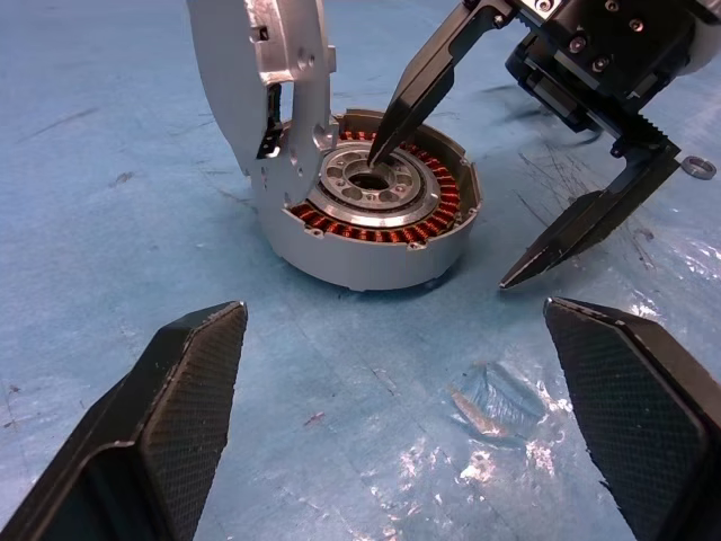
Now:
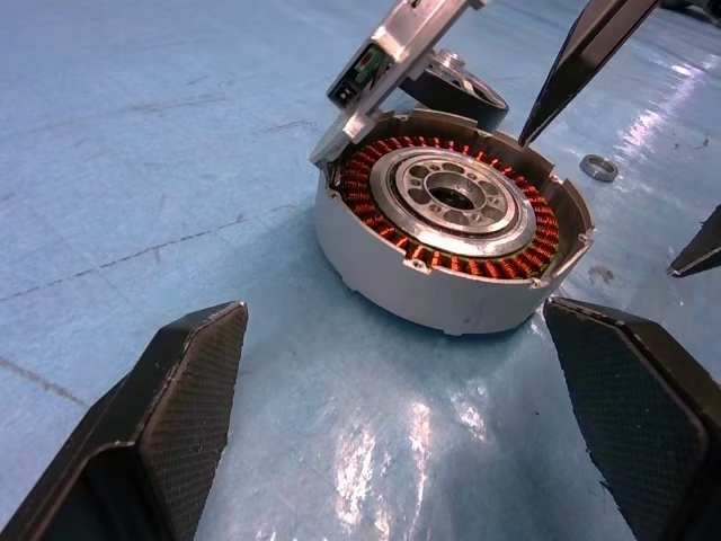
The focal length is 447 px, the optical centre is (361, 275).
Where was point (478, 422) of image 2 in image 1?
hidden
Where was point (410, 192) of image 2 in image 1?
moved
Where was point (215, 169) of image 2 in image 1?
hidden
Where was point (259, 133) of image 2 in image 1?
hidden
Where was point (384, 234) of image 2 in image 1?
moved
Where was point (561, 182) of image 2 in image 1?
moved
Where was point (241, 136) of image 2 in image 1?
hidden
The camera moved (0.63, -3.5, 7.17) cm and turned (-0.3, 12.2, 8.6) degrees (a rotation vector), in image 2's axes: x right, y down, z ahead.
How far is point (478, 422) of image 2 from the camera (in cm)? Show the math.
Match in image 1: hidden, so can't triangulate
Depth by eye ≈ 12.4 cm
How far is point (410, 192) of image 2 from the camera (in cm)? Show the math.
Match in image 1: it moved, so can't triangulate
Depth by eye ≈ 14.6 cm
